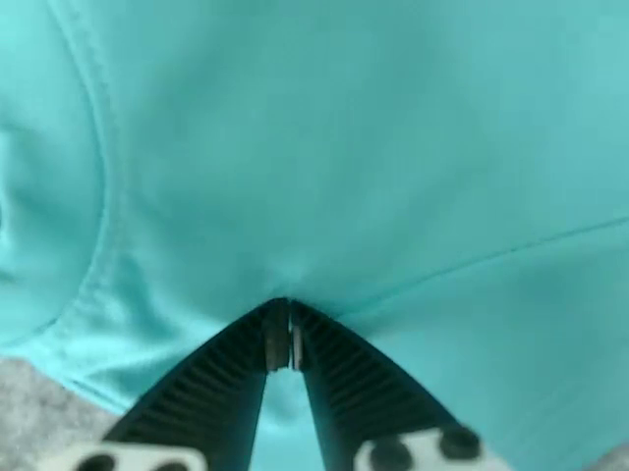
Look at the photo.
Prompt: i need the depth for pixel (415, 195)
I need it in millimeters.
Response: 116 millimeters.

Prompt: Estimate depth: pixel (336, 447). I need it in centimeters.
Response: 8.5 centimeters.

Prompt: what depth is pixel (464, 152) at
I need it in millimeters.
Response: 112 millimeters.

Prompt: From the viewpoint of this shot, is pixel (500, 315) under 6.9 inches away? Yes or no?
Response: Yes.

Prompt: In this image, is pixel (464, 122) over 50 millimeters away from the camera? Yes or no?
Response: Yes.

